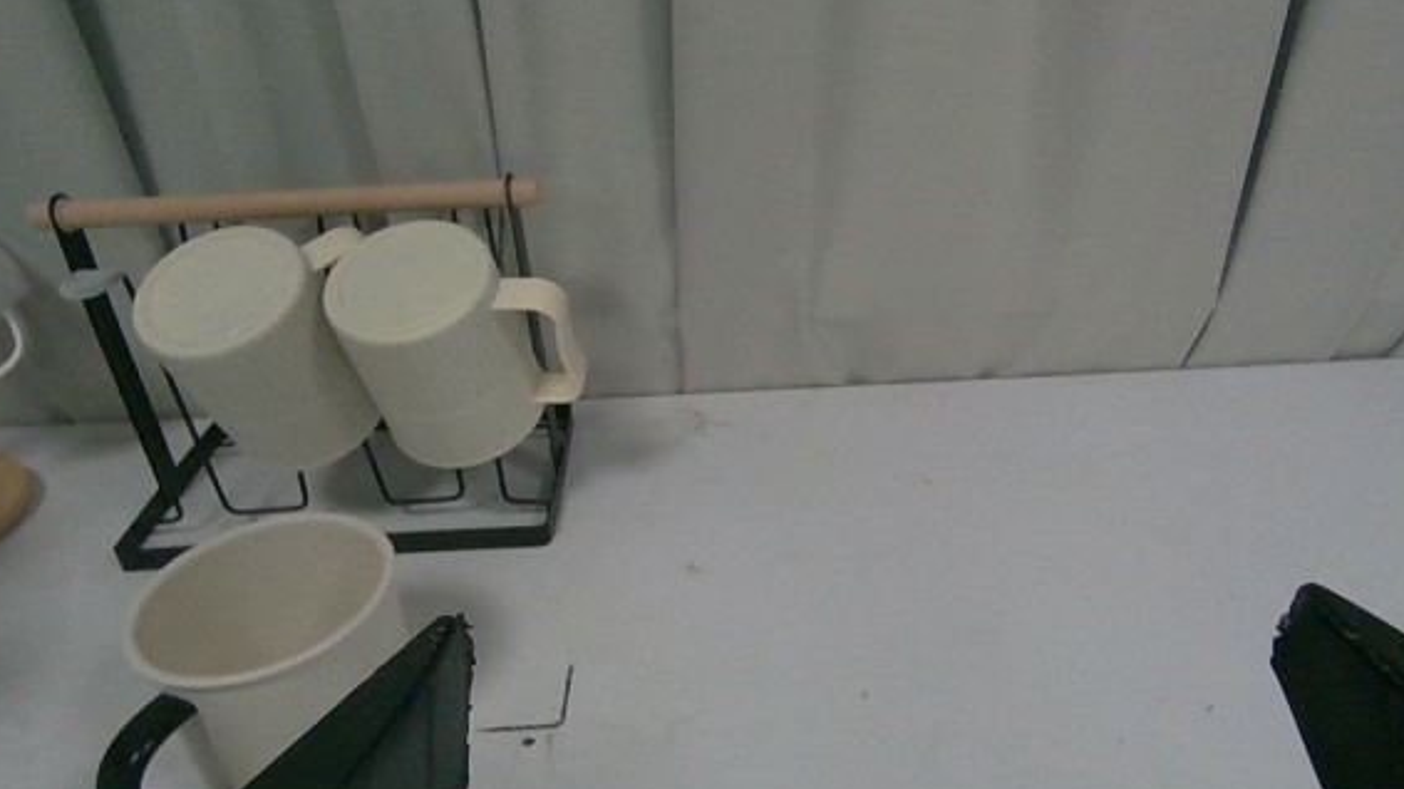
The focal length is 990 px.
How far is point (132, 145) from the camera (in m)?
0.543
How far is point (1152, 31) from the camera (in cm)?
50.9
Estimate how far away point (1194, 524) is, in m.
0.520
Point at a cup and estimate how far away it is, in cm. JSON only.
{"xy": [420, 306], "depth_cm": 42.2}
